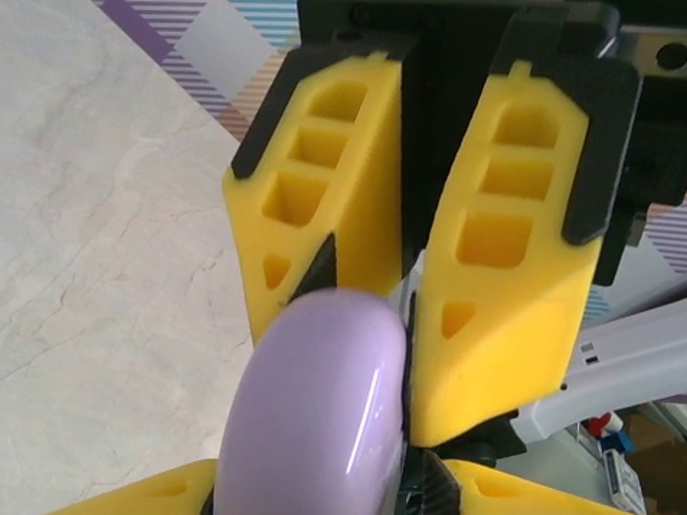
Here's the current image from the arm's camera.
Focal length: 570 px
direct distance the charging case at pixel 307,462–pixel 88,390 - 33.4cm
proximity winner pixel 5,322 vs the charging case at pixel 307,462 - The charging case at pixel 307,462
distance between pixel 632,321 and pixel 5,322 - 41.5cm
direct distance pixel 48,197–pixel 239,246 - 36.8cm
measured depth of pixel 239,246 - 9.8cm
